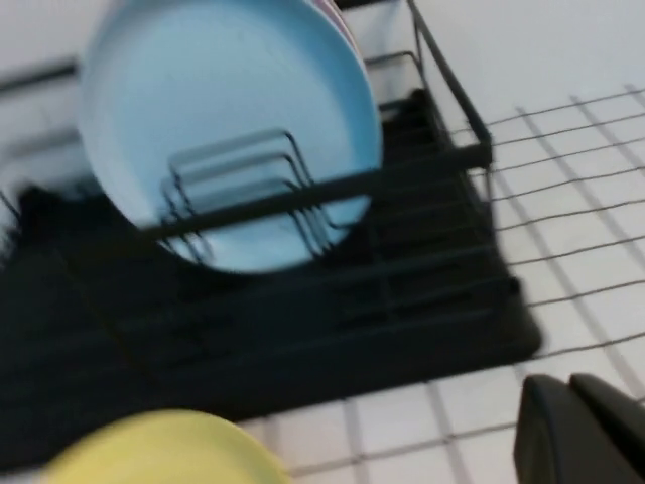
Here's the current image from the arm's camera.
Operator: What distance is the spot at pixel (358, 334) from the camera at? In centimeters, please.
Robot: 29.9
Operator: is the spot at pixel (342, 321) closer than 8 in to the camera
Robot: no
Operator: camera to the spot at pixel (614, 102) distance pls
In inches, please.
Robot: 17.2
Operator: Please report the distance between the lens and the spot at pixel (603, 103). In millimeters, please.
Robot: 439
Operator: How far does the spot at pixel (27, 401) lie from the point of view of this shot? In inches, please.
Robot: 13.0
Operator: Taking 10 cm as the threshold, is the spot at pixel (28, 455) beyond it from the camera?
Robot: yes
